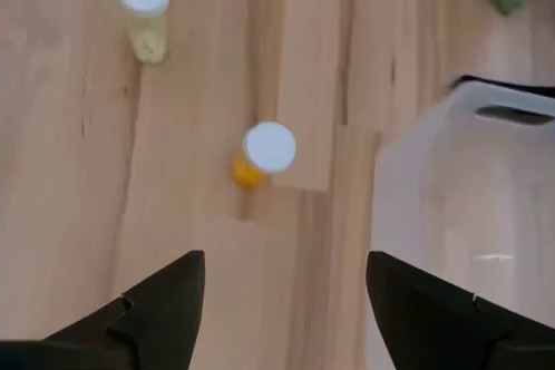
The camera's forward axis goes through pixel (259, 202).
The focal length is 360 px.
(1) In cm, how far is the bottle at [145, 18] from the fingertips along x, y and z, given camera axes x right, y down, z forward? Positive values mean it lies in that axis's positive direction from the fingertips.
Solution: (-7.0, -11.8, 8.3)
